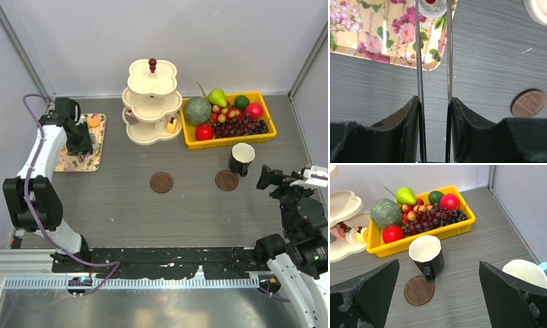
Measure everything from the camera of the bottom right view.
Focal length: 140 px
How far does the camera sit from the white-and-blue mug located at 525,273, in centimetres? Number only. 29.6
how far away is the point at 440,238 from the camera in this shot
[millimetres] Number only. 506
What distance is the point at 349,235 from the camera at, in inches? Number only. 21.6
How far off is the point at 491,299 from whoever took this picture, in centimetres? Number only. 11.3
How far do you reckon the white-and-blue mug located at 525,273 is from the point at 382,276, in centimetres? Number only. 29.5
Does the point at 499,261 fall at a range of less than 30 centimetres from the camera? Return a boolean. False
